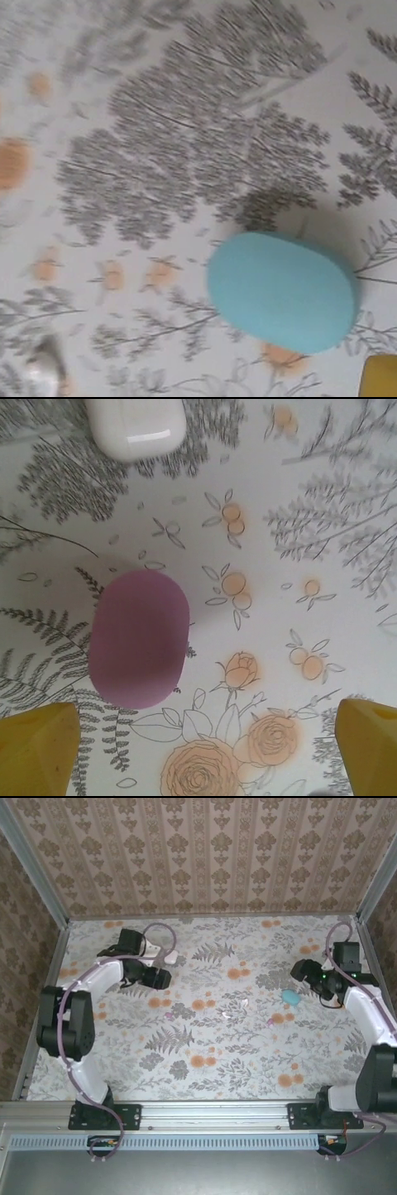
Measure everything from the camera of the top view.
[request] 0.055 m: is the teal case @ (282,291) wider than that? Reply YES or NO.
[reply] NO
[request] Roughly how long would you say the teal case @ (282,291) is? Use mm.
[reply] Approx. 58 mm
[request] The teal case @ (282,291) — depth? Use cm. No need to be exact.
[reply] Approx. 19 cm
